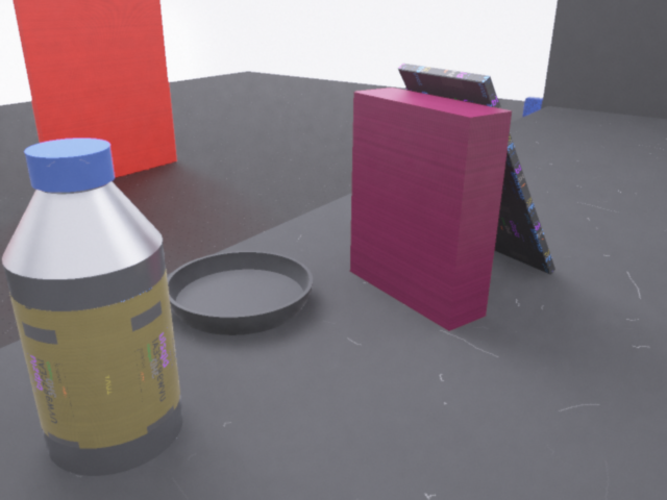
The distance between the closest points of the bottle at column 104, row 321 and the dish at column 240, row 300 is 5.2 cm.
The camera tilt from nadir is 66 deg.
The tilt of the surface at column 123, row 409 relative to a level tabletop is 90 deg.
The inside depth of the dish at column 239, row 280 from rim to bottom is 1.2 cm.
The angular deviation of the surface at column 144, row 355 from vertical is 0 deg.
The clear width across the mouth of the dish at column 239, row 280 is 9.1 cm.
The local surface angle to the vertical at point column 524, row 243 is 33 deg.
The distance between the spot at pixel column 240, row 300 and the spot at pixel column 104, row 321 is 16.3 cm.
